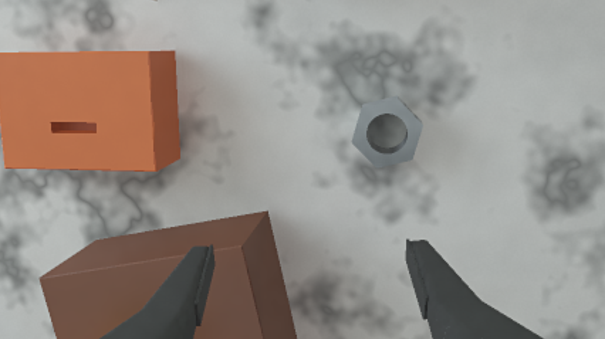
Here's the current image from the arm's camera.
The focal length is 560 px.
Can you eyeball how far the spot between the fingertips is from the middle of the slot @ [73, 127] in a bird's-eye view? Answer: 10.8 centimetres
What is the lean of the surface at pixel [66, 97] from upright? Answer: 90°
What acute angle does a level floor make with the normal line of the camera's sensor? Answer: 75°
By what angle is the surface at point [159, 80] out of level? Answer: 90°
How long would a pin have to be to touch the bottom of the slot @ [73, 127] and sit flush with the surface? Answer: 0.7 centimetres
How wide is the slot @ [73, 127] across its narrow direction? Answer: 0.5 centimetres
